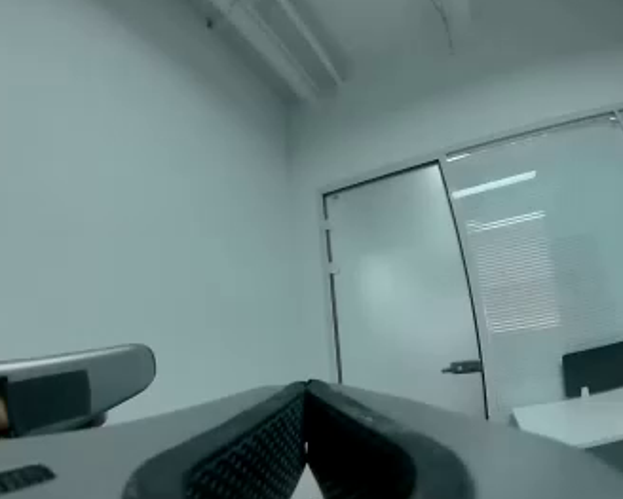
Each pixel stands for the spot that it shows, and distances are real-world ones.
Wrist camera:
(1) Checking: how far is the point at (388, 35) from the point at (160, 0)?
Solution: 179.0 cm
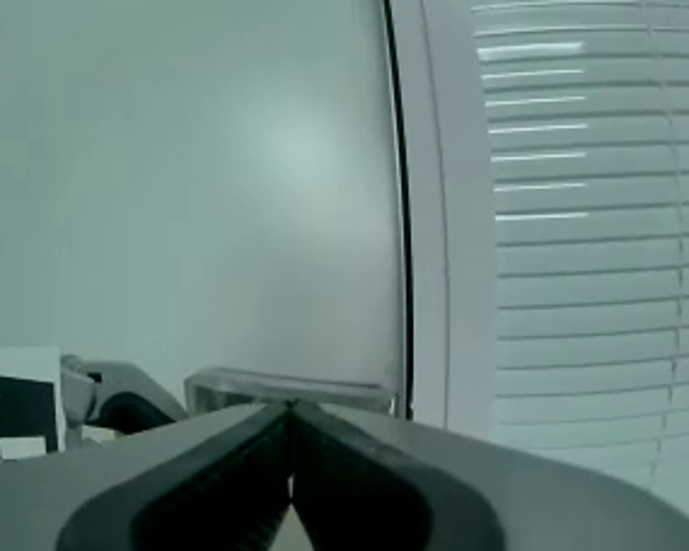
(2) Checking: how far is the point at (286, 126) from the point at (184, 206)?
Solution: 12.1 cm
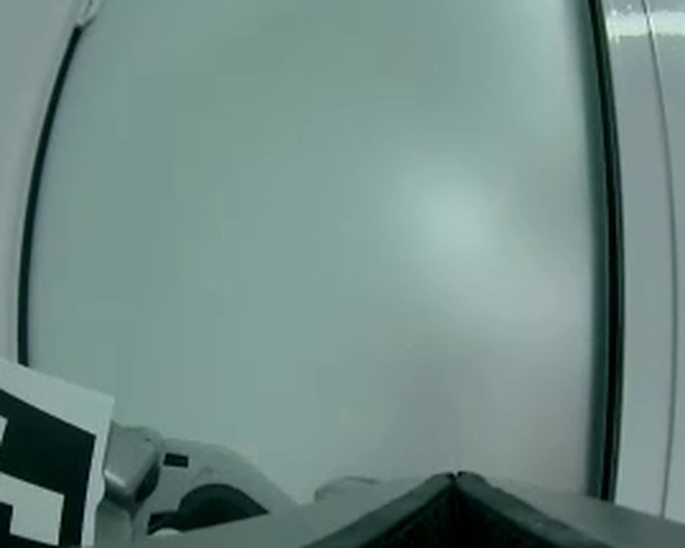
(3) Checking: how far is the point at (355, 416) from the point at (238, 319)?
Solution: 12.7 cm
